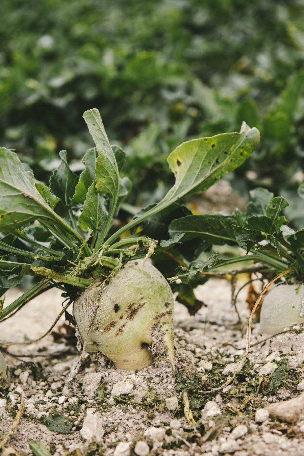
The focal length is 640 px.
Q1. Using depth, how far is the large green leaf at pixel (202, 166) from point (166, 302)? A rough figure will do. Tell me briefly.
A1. Estimated: 17 centimetres.

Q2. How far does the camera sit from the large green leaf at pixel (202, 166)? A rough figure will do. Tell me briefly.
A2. Roughly 79 centimetres from the viewpoint.

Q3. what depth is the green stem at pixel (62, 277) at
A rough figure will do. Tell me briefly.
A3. I'd say 73 centimetres.

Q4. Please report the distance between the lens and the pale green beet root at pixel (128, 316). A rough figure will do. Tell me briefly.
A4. 74 centimetres or so.

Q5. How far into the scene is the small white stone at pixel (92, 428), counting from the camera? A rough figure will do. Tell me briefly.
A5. Estimated at 68 centimetres.

